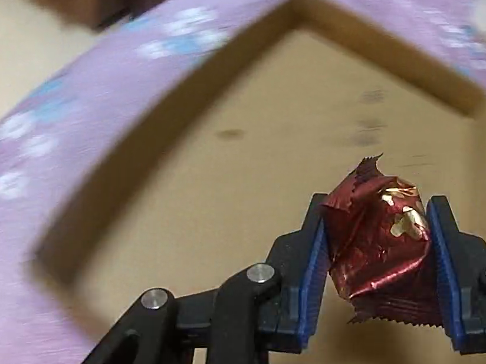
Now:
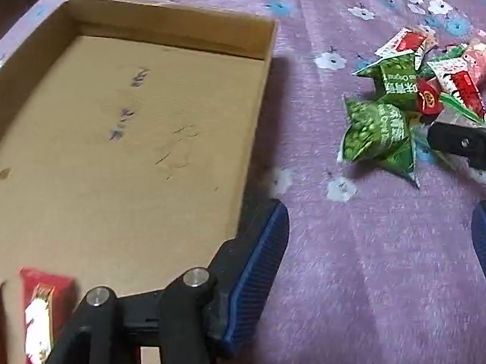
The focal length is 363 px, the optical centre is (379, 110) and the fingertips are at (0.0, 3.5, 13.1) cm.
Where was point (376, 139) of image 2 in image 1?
out of view
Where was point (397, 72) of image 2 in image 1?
out of view
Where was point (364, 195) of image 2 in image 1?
out of view
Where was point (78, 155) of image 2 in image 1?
[319, 146]
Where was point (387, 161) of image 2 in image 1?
out of view
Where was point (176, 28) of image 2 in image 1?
[403, 62]
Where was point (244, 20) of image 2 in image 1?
[467, 83]
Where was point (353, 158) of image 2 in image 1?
out of view
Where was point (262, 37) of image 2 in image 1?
[475, 100]
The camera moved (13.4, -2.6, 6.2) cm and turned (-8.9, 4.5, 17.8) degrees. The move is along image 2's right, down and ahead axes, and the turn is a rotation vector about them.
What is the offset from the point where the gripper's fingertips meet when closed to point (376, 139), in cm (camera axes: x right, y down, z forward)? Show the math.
Match in image 1: out of view, so can't triangulate
Estimated depth: about 21.5 cm
Right of the camera = (x - centre x) * depth / focal length = (376 - 379) * 21.5 / 363 = -0.2 cm
Down from the camera = (y - centre y) * depth / focal length = (139 - 110) * 21.5 / 363 = 1.7 cm
From the fingertips = (right, down, depth) - fingertips = (-0.2, 1.7, 21.5) - (0.0, 3.5, 13.1) = (-0.2, -1.8, 8.4) cm
Between the fingers? no
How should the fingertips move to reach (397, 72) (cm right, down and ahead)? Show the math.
Match in image 1: out of view, so can't triangulate
Estimated depth: about 25.5 cm
Right of the camera = (x - centre x) * depth / focal length = (397 - 379) * 25.5 / 363 = 1.3 cm
Down from the camera = (y - centre y) * depth / focal length = (72 - 110) * 25.5 / 363 = -2.7 cm
From the fingertips = (right, down, depth) - fingertips = (1.3, -2.7, 25.5) - (0.0, 3.5, 13.1) = (1.3, -6.2, 12.4) cm
Between the fingers? no
